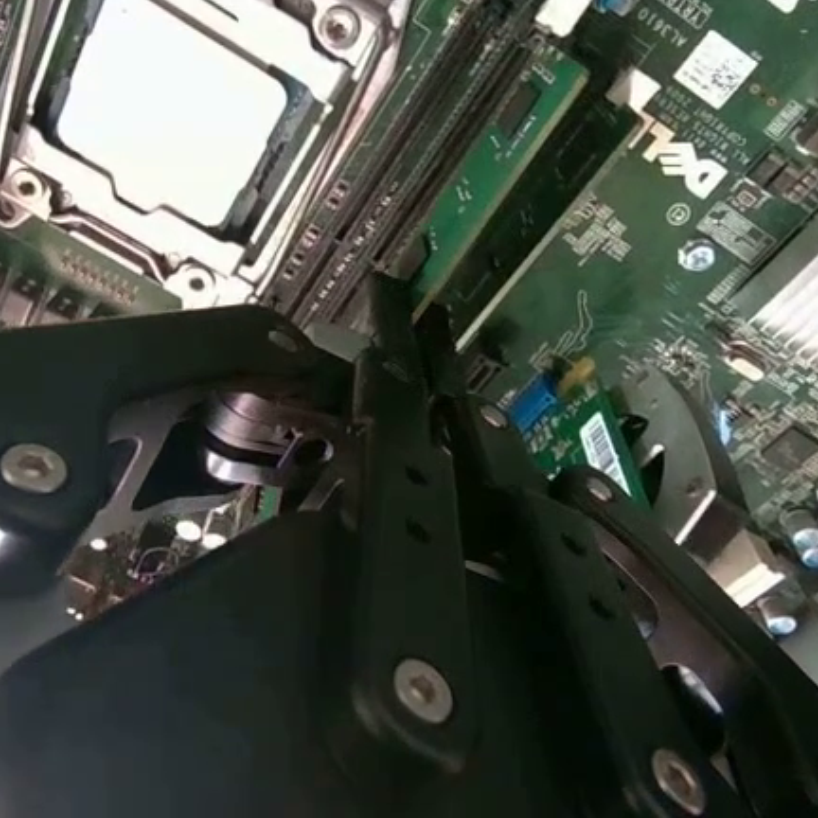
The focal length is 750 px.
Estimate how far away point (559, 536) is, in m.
0.096
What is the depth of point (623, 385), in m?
0.172
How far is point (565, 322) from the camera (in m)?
0.190
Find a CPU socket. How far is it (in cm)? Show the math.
Pixel: (207, 78)
Edge pixels: (32, 54), (348, 149)
Size in pixels = sqrt((348 - 32)^2 + (149 - 54)^2) = 330 px
Real size ≈ 7.3 cm
Depth = focal length * real size / size in pixels = 750 * 7.3 / 330 = 16.6 cm
